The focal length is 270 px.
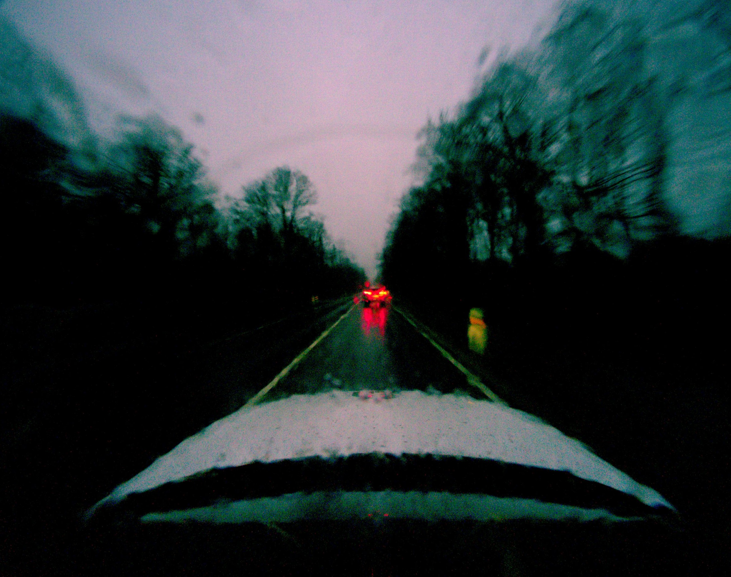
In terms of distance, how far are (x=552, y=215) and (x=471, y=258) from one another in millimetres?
12638

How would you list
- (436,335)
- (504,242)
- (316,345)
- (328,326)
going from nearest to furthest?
(316,345)
(436,335)
(328,326)
(504,242)

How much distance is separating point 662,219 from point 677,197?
83 cm

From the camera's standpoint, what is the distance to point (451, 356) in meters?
6.41

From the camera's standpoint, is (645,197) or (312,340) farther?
(645,197)

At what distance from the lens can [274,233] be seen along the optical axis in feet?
107

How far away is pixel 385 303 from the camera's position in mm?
22533

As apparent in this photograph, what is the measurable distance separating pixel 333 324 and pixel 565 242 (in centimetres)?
1383

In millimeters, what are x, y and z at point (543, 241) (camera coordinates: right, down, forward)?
(10038, -2587, 15934)

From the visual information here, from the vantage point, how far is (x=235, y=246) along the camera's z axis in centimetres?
2728

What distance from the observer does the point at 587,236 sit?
41.5 ft

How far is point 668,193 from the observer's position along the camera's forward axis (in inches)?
414

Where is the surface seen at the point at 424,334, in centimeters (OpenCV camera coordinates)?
(178, 155, 910)

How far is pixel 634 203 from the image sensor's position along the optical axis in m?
10.8

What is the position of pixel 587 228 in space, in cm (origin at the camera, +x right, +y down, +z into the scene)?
(856, -228, 1079)

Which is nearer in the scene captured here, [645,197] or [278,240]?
[645,197]

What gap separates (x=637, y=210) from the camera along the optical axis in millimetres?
10788

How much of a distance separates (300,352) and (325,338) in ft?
7.53

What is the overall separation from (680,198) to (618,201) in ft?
6.66

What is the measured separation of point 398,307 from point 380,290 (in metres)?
2.59

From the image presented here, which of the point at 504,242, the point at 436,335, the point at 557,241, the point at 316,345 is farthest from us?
the point at 504,242

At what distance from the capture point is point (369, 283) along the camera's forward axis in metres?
22.5

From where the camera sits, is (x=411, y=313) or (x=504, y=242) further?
(x=504, y=242)
